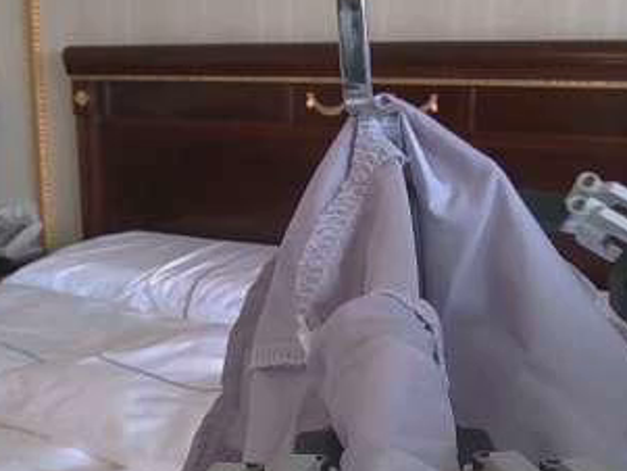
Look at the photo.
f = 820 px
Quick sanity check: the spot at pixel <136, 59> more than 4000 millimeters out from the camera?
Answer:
no
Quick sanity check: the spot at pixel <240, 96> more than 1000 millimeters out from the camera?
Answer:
yes
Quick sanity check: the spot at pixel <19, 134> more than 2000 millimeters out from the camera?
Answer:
yes
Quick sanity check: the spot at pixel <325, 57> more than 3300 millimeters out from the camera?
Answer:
no
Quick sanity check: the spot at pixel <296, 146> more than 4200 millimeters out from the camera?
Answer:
no
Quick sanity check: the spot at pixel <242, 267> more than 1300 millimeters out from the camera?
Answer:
yes
